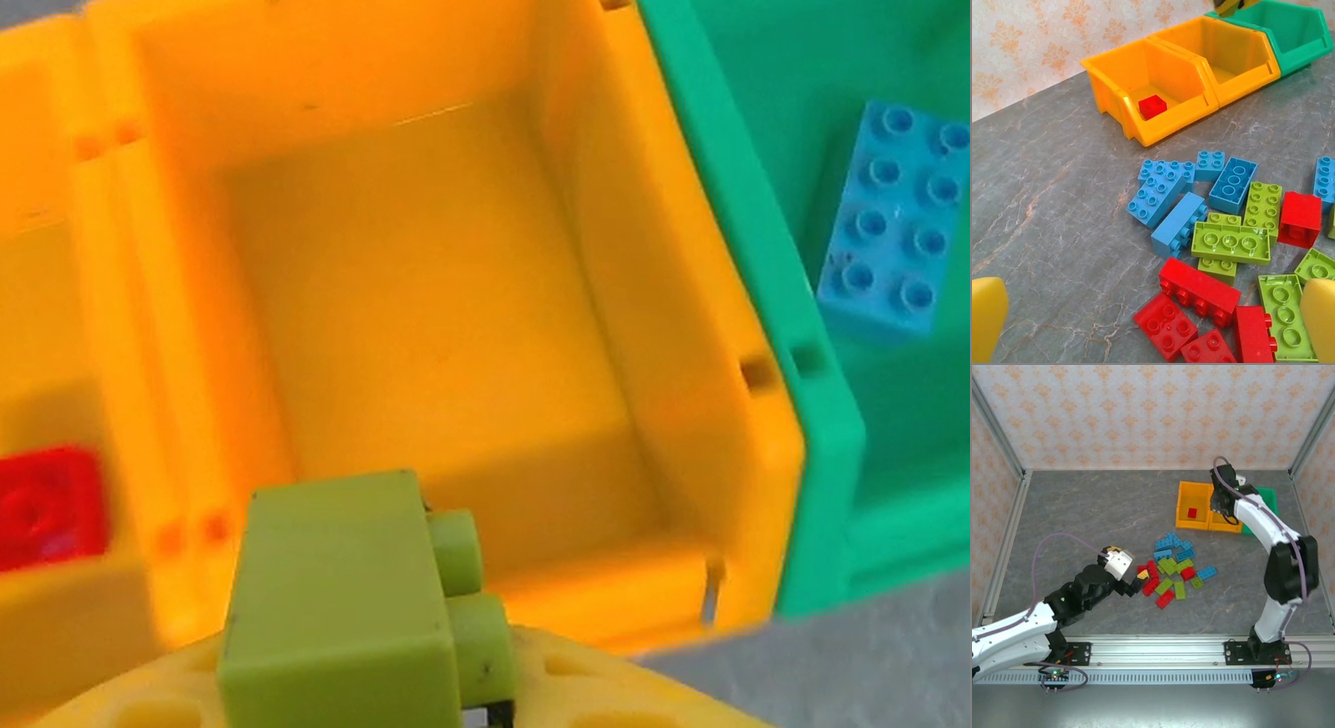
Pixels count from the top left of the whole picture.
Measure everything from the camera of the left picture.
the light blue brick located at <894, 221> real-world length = 6.7 cm
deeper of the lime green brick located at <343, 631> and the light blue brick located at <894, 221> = The light blue brick
